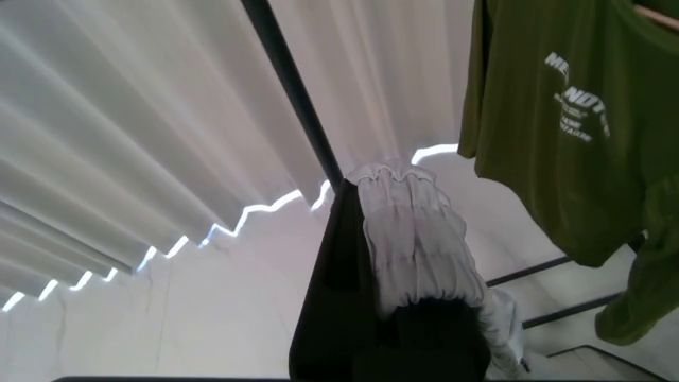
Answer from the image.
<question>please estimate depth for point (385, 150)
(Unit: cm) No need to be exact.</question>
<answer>approximately 139 cm</answer>
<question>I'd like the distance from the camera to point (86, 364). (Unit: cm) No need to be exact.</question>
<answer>approximately 136 cm</answer>
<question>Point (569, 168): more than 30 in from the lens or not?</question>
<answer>no</answer>
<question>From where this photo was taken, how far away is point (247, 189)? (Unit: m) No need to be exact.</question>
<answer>approximately 1.42 m</answer>
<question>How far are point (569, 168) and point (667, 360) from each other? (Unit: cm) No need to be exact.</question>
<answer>approximately 79 cm</answer>
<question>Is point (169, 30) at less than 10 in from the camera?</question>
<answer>no</answer>
